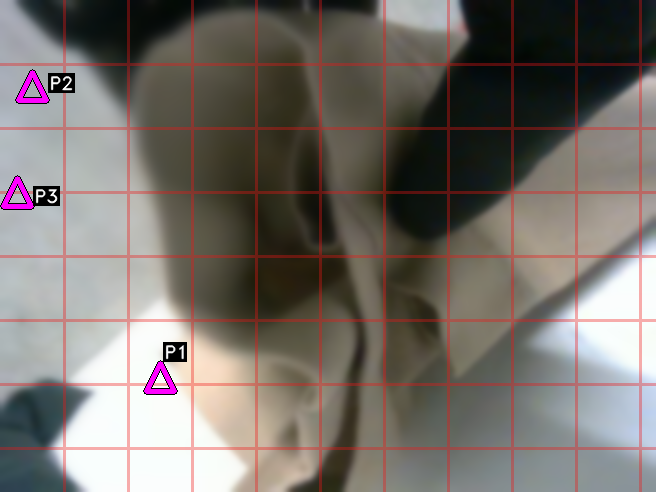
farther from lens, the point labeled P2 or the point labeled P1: the point labeled P2
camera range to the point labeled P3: 508 mm
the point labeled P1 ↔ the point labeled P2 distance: 439 mm
